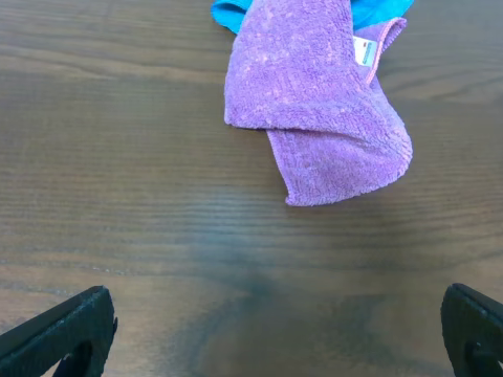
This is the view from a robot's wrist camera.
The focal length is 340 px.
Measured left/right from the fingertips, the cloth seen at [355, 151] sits 5 centimetres right.
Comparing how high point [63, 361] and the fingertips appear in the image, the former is lower.
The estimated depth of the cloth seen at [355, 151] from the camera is 23 centimetres.
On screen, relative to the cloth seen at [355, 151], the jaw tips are lower.
